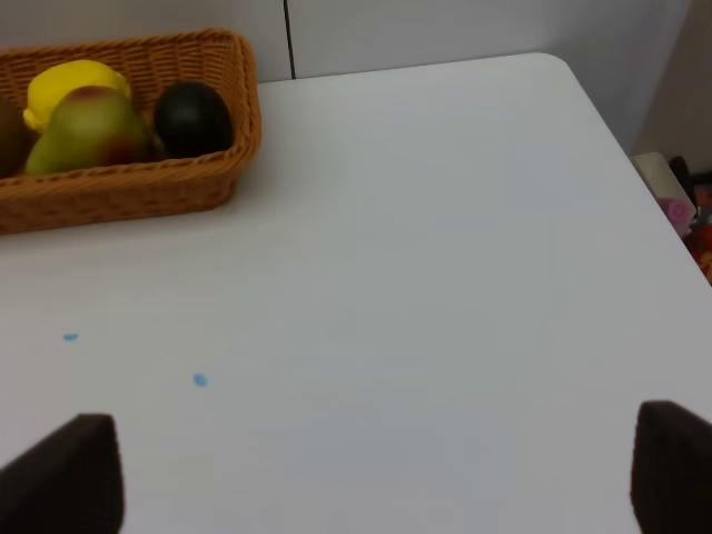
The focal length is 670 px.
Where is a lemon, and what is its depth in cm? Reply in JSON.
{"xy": [73, 83], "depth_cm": 55.6}
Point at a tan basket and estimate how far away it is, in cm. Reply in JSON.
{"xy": [145, 188], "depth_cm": 51.0}
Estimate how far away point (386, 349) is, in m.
0.46
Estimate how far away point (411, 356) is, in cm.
45.7
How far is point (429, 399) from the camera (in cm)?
43.3
